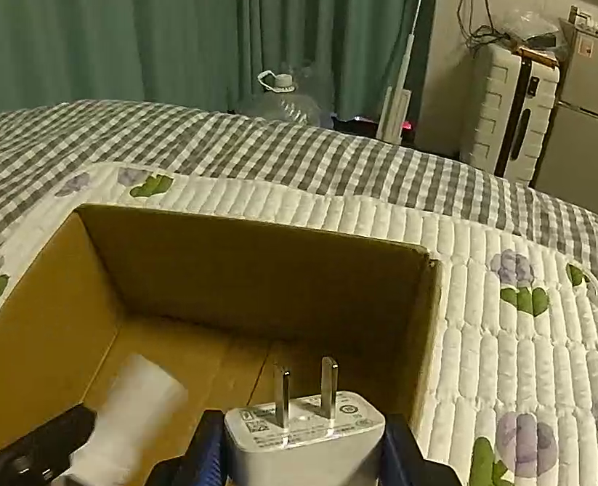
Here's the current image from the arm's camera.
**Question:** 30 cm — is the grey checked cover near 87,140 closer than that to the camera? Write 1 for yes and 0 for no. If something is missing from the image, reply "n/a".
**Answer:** 0

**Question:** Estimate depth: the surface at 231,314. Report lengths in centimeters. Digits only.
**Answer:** 29.9

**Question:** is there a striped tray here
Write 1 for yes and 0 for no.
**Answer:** 0

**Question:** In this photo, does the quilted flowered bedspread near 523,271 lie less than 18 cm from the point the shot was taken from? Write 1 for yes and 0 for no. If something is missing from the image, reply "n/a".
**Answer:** 0

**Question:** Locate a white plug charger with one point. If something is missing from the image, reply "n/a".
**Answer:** 305,474

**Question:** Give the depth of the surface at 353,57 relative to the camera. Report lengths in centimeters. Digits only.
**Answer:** 199.7

